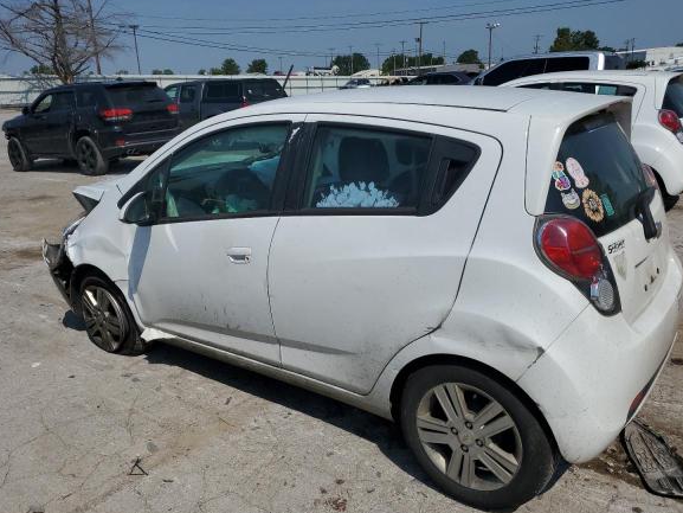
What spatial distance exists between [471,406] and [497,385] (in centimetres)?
21

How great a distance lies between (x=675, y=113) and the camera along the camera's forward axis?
7.00m

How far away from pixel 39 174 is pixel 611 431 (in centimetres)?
1334

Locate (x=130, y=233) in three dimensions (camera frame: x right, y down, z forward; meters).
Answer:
(-1.32, -0.14, 3.76)

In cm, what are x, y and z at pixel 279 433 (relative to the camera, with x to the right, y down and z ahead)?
(-33, 95, 324)

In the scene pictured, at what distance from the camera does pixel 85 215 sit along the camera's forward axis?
4462mm

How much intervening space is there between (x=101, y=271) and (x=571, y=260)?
3.03 meters

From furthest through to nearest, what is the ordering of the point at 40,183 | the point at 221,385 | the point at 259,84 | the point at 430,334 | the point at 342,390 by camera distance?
the point at 259,84 > the point at 40,183 > the point at 221,385 > the point at 342,390 > the point at 430,334

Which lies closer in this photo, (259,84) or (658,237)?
(658,237)

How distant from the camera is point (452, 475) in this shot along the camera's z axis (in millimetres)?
2638

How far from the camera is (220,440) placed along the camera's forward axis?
3.19 metres

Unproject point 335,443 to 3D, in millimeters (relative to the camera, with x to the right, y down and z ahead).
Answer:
(-31, 971, 3130)

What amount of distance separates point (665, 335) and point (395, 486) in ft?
4.46

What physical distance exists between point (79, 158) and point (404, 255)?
11.5 meters

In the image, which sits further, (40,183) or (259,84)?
(259,84)

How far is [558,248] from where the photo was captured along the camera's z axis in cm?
223

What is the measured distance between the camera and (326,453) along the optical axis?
10.0 feet

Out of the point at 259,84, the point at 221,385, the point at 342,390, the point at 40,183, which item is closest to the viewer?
the point at 342,390

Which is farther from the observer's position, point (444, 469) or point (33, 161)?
point (33, 161)

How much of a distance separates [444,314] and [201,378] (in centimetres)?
204

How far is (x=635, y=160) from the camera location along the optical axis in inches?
115

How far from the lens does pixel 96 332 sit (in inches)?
169

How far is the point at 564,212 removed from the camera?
2.30 meters
